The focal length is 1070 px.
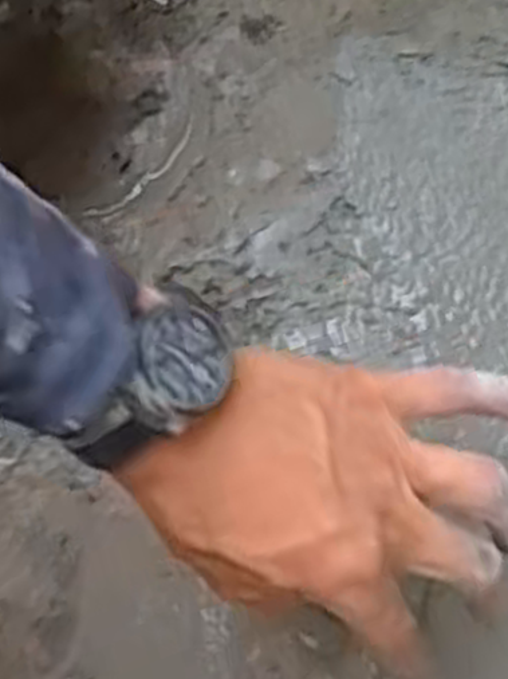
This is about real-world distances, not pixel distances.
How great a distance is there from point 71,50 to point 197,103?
8.0 centimetres

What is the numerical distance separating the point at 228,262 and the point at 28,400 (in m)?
0.23

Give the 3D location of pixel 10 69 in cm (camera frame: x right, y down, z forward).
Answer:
(-13.9, -15.3, 60.9)

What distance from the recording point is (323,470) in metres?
0.38

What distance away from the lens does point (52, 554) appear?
1.787 ft

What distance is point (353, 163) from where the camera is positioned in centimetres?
55.8

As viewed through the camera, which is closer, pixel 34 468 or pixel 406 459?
pixel 406 459

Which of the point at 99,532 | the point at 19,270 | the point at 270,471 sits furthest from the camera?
the point at 99,532

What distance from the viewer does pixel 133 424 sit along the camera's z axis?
0.35 meters

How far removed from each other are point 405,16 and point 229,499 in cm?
32.0

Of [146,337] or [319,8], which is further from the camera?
[319,8]

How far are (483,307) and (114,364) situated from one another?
248mm

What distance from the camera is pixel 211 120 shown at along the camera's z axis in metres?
0.59

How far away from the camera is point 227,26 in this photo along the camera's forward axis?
0.60 meters

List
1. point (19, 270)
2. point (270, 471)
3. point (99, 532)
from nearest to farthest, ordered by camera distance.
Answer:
point (19, 270) → point (270, 471) → point (99, 532)

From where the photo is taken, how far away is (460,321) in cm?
53.4

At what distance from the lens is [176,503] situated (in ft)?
1.24

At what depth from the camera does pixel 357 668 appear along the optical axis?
488 millimetres

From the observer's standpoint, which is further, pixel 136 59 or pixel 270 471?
pixel 136 59

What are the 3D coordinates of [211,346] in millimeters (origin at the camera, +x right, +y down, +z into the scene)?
(-14, 2, 369)

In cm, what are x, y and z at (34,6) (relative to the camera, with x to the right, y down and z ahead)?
(-12.6, -19.1, 61.0)

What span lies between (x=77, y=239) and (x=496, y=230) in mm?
265

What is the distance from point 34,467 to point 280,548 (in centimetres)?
21.4
